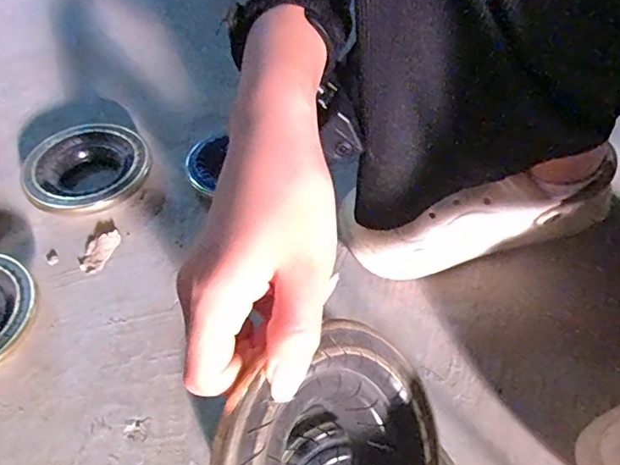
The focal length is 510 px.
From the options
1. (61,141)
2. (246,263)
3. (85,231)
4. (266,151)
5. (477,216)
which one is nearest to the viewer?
(246,263)

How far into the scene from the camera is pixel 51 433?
349mm

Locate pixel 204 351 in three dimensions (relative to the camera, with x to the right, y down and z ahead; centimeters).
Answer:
(-4.0, 4.5, 18.8)

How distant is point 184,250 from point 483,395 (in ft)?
0.91

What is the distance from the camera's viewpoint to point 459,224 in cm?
42.5

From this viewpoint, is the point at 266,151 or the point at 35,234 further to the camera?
the point at 35,234

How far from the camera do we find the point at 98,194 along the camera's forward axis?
47.3 cm

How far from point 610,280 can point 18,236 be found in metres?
0.54

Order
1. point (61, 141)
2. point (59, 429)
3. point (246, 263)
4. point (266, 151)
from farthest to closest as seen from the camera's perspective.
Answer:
point (61, 141) → point (59, 429) → point (266, 151) → point (246, 263)

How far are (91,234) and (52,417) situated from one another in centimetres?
17.6

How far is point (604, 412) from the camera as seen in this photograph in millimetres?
370

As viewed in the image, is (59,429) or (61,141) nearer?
(59,429)

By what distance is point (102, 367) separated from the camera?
38.1cm

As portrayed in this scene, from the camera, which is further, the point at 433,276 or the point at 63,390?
the point at 433,276

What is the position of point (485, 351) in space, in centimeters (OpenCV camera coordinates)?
(13.6, 9.4, 40.5)

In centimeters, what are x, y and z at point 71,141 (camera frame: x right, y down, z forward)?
(-25.3, -9.7, 52.3)

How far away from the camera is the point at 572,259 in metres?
0.46

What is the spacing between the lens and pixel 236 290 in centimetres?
18.9

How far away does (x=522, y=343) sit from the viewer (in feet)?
1.35

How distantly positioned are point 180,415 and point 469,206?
10.90 inches

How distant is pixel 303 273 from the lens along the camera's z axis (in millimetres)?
192

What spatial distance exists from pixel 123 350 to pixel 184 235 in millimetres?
123

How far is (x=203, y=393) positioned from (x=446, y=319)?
0.27 meters
